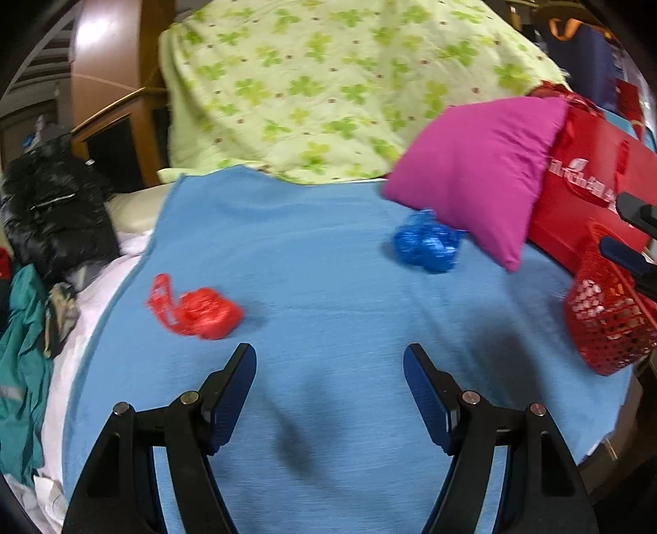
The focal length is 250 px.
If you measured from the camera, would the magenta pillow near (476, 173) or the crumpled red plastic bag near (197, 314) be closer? The crumpled red plastic bag
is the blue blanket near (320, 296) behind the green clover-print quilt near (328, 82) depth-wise No
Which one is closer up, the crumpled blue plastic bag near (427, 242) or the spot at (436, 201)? The crumpled blue plastic bag near (427, 242)
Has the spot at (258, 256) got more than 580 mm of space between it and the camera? No
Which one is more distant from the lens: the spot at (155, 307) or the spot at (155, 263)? The spot at (155, 263)
